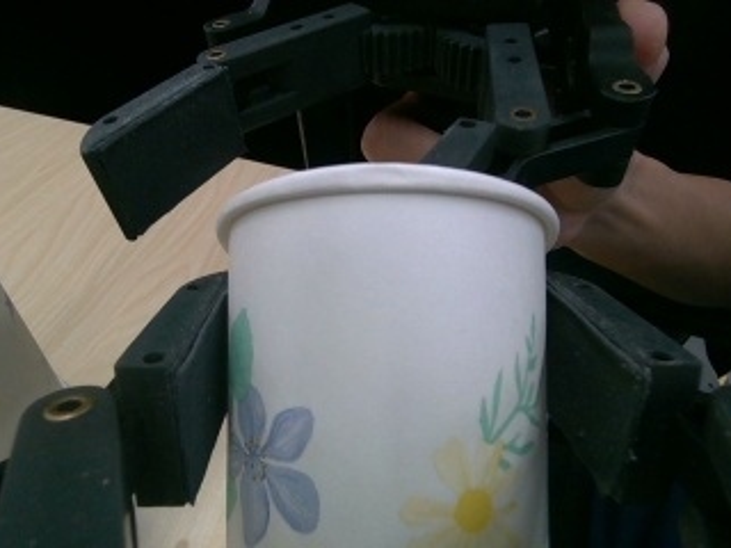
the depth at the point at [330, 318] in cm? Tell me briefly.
Maybe 6.5cm.
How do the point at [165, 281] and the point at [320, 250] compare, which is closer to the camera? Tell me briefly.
Closer: the point at [320, 250]
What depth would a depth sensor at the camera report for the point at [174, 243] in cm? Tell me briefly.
Around 42.9cm.
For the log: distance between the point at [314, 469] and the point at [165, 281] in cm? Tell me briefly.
I'd say 36.3cm.
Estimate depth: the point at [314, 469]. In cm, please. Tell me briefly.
Around 6.3cm.
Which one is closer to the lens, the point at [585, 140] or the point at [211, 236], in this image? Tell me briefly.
The closer one is the point at [585, 140].
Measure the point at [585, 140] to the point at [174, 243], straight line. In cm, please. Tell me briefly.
Roughly 38.7cm in a straight line.
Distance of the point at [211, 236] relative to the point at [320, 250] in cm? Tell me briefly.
About 40.1cm, straight-line.
